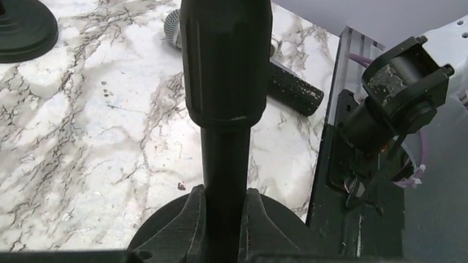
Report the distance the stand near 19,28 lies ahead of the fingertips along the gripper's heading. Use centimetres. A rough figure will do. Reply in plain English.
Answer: For the fingertips to be even with the stand near 19,28, the arm must advance 25 centimetres.
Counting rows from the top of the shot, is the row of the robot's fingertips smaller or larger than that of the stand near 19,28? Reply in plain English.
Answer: The row number is larger for the robot's fingertips.
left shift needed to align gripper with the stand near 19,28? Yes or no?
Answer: yes
